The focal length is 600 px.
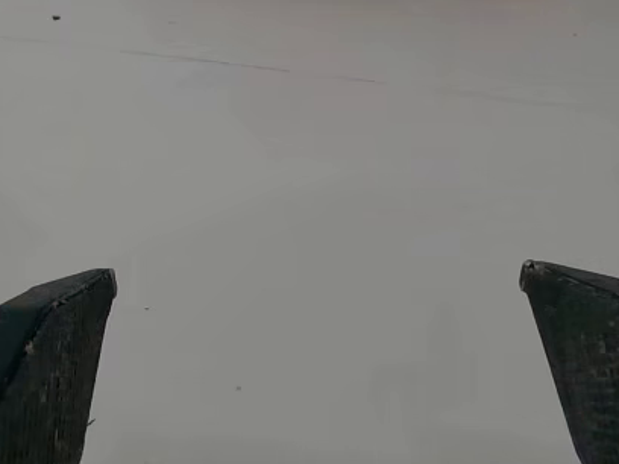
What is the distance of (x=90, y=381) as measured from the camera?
90mm

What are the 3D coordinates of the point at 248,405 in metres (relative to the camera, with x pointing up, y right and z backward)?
(-0.047, -0.017, -0.161)

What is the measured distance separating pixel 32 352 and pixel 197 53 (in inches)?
12.08

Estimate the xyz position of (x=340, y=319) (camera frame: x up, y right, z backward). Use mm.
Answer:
(-28, 10, -195)

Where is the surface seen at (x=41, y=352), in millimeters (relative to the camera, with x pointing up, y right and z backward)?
(-15, -32, -70)

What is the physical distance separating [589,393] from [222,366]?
109 mm

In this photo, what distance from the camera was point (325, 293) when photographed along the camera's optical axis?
0.205 m

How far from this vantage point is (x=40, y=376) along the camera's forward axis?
0.226 ft

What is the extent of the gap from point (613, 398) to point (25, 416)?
2.88 inches

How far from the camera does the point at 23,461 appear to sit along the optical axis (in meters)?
0.064

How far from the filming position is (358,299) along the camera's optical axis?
203mm

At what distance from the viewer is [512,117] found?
1.051 feet

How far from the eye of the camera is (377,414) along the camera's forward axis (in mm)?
160

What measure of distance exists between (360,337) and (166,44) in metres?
0.243

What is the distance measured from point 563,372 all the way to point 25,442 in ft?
0.252

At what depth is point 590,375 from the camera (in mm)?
87

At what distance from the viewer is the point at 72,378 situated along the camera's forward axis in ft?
0.263
